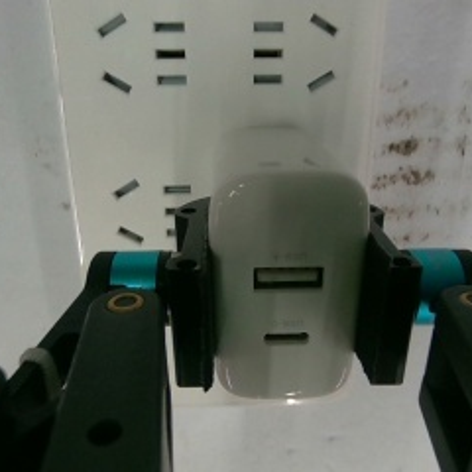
Prompt: Estimate the actual length of the white charger. Measure in mm.
Response: 69

Prompt: How wide is the white charger, for grasping purposes, in mm?
Response: 31

